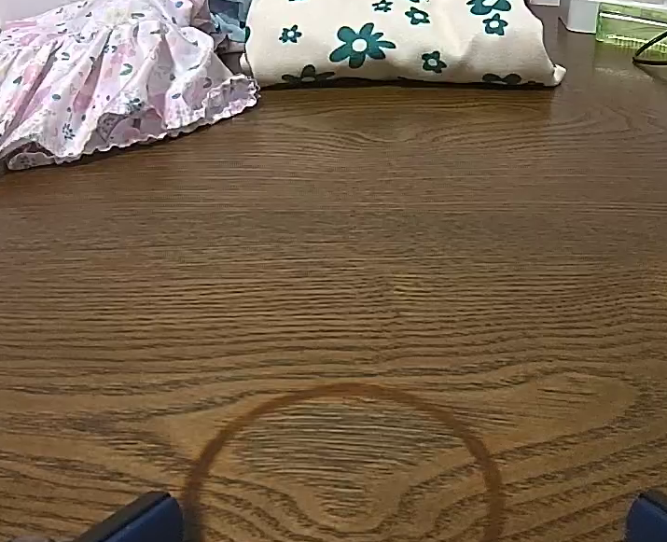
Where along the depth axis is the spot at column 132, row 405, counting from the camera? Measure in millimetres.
about 189 millimetres
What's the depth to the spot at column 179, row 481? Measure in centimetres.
about 17 centimetres
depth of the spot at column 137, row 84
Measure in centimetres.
about 35 centimetres
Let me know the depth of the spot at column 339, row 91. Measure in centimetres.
about 40 centimetres
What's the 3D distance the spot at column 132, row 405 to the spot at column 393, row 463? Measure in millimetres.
about 76 millimetres
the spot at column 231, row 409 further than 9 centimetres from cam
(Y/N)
Y
